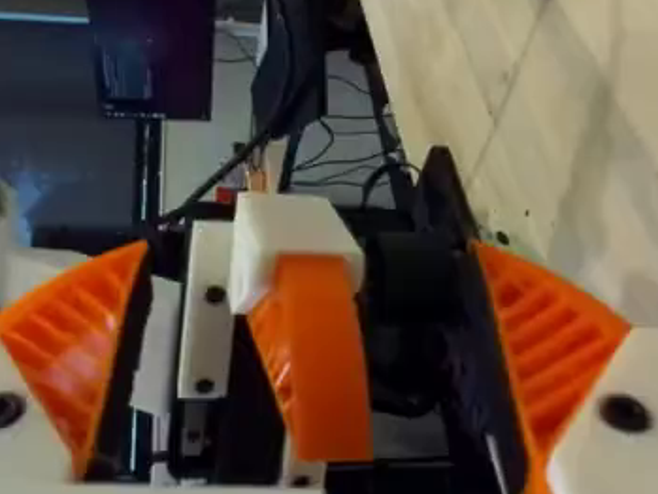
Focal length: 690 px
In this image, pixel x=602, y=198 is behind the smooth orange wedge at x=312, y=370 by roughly 15.4 cm.
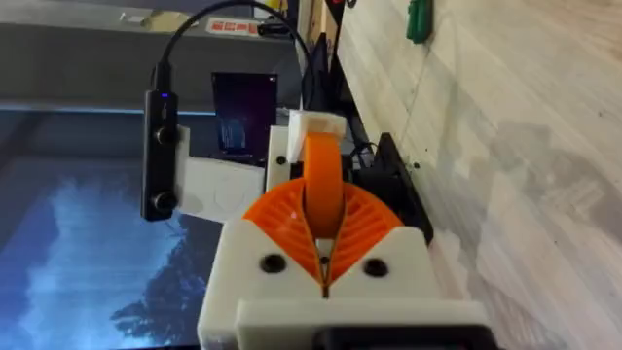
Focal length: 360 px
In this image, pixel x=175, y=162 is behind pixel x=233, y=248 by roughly 19.6 cm.
